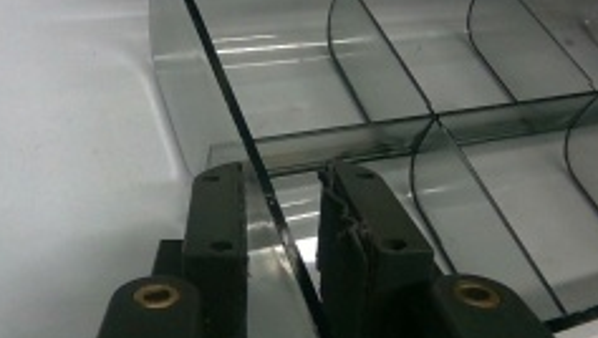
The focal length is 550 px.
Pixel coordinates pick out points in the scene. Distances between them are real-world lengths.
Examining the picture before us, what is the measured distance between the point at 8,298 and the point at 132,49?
8.9 centimetres

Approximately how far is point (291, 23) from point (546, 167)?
9.1cm

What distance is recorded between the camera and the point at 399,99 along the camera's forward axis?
0.562ft

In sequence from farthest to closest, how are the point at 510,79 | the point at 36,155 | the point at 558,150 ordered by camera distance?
the point at 510,79 > the point at 558,150 > the point at 36,155

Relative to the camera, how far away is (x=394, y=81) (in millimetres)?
173

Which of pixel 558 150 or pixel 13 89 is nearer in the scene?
pixel 13 89

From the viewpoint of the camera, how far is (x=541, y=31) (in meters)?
0.225

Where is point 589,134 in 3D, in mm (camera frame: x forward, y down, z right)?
(190, -11, 93)

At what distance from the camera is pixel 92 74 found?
0.525ft

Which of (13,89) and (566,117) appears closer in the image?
(13,89)

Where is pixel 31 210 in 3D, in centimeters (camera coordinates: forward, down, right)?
(12.8, 1.0, -6.6)

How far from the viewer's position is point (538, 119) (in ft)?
0.585

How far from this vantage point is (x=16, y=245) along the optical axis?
12.2 cm

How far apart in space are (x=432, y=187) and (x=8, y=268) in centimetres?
11.0

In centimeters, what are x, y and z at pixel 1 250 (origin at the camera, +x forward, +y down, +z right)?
(12.0, 1.9, -7.0)

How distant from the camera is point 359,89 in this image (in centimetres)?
17.9

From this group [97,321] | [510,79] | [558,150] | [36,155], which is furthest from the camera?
[510,79]

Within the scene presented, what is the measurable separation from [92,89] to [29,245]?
0.176 feet

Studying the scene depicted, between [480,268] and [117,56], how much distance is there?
120mm

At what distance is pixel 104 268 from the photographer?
125mm

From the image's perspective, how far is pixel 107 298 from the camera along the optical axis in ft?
0.395

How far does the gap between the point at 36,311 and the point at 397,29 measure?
15.0 cm

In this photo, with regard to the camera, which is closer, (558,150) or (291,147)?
(291,147)
